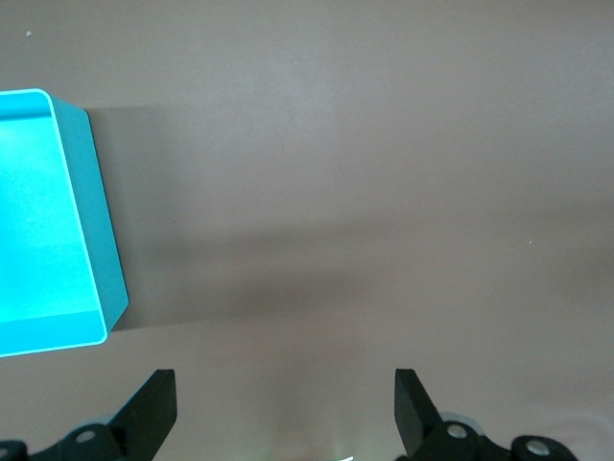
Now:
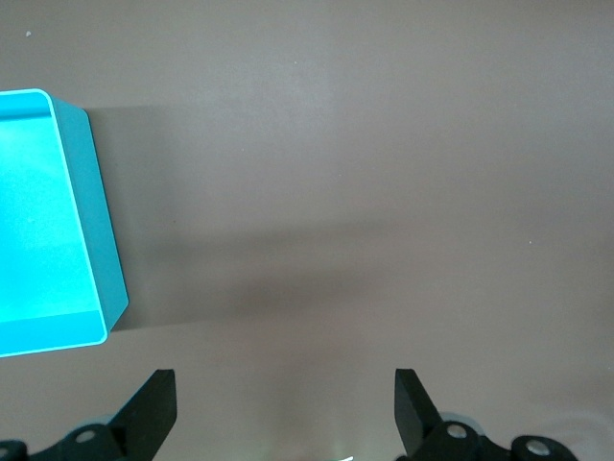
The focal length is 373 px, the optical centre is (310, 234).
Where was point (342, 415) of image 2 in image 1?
[343, 415]
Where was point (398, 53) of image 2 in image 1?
[398, 53]
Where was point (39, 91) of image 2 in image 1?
[40, 91]
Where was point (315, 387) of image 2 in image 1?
[315, 387]
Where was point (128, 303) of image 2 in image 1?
[128, 304]
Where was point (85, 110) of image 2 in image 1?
[86, 110]
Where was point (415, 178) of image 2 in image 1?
[416, 178]
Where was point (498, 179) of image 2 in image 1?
[498, 179]
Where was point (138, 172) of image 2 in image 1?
[138, 172]
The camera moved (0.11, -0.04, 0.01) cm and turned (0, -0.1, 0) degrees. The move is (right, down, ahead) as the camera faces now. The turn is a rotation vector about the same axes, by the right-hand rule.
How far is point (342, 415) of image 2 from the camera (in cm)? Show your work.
Match in image 1: (343, 415)
Lens distortion: small
With the camera's turn undone = (343, 415) rotated by (0, 0.1, 0) degrees = (344, 415)
Shift in x = 344 - 342 = 2 px, too small to triangulate
Depth: about 66.3 cm
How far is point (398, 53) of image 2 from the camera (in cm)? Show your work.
Match in image 1: (398, 53)
Lens distortion: small
With the camera's turn undone = (398, 53) rotated by (0, 0.1, 0) degrees = (399, 53)
Shift in x = 399 - 398 = 1 px, too small to triangulate
Depth: about 53.1 cm
